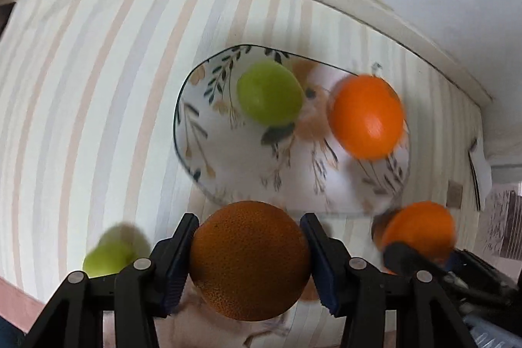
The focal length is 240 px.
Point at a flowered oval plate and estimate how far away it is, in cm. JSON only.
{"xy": [296, 168], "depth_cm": 23.8}
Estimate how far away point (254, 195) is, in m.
0.216
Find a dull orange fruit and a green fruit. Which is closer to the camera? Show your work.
Dull orange fruit: at (249, 265), depth ≈ 8.1 cm
Green fruit: at (270, 95), depth ≈ 18.6 cm
Comparison: 8.1 < 18.6
Closer: dull orange fruit
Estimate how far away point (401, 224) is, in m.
0.123
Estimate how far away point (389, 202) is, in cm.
23.8
